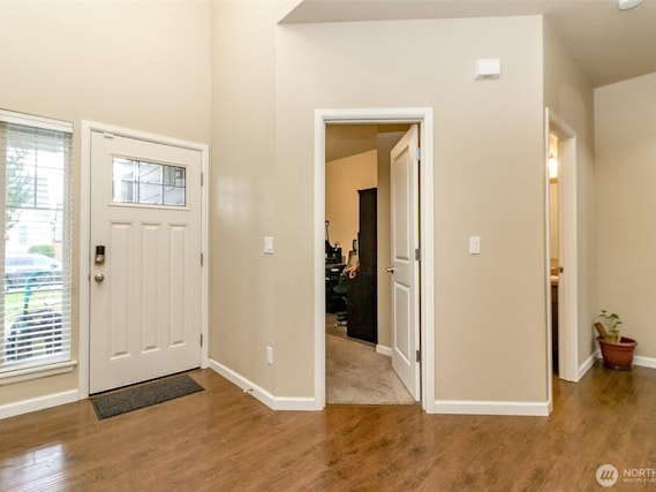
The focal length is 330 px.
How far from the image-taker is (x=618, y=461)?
1.81 meters

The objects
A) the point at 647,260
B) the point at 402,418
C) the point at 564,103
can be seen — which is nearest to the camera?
the point at 402,418

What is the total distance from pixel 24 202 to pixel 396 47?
2.86 m

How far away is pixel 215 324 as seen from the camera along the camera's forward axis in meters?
3.18

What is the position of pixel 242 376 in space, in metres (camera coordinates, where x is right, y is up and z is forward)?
(-0.72, -1.10, 2.82)

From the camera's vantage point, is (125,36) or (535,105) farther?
(125,36)

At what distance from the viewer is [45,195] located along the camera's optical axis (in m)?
2.48

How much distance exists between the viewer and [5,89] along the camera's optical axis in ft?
7.54

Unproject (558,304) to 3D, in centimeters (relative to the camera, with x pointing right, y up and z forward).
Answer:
(212, -54, 303)

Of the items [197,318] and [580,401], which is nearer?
[580,401]

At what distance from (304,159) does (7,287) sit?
7.38 ft

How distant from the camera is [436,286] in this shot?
7.68 ft

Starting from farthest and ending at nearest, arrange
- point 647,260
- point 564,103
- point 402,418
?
1. point 647,260
2. point 564,103
3. point 402,418

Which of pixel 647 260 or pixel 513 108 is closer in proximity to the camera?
pixel 513 108

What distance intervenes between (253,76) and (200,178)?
3.50ft

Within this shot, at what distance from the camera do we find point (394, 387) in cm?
275

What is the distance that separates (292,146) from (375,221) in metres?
1.77

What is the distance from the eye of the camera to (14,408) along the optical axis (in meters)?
2.34

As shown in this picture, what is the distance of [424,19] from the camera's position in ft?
7.61

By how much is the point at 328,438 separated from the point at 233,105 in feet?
8.90

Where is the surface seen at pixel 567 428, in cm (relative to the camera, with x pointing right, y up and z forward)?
(155, -118, 213)

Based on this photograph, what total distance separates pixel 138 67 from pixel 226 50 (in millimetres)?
753

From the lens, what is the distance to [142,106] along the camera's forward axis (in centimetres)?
287
